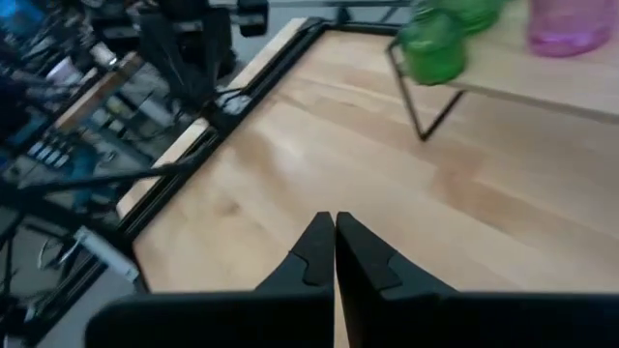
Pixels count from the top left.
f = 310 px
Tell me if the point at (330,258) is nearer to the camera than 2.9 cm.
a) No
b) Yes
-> a
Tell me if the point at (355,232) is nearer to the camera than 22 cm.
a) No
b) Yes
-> b
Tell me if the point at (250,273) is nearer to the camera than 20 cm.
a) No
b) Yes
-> a
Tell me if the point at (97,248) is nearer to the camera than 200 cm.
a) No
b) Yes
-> b
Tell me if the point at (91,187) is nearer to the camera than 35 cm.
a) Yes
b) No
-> b
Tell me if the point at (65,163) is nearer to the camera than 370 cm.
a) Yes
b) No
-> a
